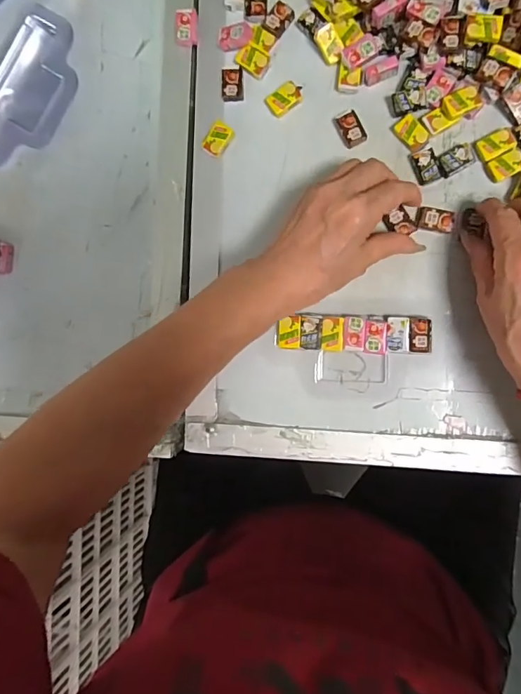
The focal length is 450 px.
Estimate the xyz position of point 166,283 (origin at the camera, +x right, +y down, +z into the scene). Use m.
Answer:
(-0.076, -0.055, 0.384)

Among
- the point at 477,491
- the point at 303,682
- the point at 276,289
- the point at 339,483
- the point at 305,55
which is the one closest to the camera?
the point at 303,682

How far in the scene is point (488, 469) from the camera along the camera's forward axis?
0.332 m

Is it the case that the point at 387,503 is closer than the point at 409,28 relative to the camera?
No

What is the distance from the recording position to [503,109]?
0.308 meters

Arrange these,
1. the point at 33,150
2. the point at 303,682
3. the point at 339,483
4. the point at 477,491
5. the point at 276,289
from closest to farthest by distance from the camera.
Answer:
the point at 303,682 < the point at 276,289 < the point at 33,150 < the point at 477,491 < the point at 339,483

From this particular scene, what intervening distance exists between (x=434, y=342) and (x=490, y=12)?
243 millimetres

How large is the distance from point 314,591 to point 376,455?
0.101 meters

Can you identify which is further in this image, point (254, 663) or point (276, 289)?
point (276, 289)

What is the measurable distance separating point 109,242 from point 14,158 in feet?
0.389

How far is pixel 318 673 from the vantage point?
0.240m

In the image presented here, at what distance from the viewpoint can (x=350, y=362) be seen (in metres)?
0.351

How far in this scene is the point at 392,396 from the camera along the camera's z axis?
34.6cm

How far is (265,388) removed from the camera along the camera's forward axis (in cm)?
36.9

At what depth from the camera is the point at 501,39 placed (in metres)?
0.291

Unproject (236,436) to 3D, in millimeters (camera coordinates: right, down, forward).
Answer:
(-17, 70, 380)

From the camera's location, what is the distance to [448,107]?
30.8 centimetres

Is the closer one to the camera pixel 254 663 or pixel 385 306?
pixel 254 663

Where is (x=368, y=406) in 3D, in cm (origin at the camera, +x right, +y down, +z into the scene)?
(8.6, 4.5, 35.1)

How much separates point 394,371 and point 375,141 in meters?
0.181

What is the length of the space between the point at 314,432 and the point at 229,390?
7.5 cm

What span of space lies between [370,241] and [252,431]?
0.175 meters

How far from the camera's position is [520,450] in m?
0.323
